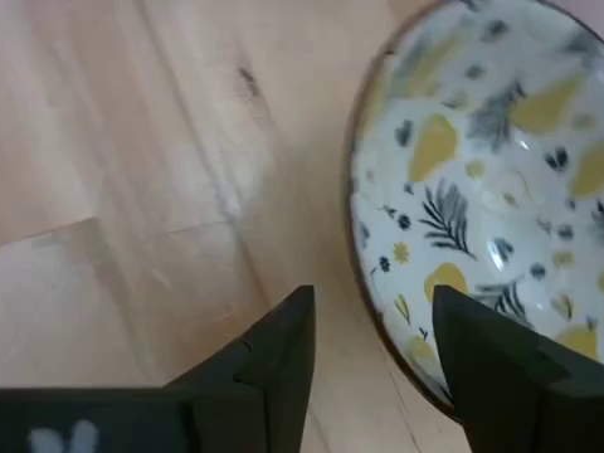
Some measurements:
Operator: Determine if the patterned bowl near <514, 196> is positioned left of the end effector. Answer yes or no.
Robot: no
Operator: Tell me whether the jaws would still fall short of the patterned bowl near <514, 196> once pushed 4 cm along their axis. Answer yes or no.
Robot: yes
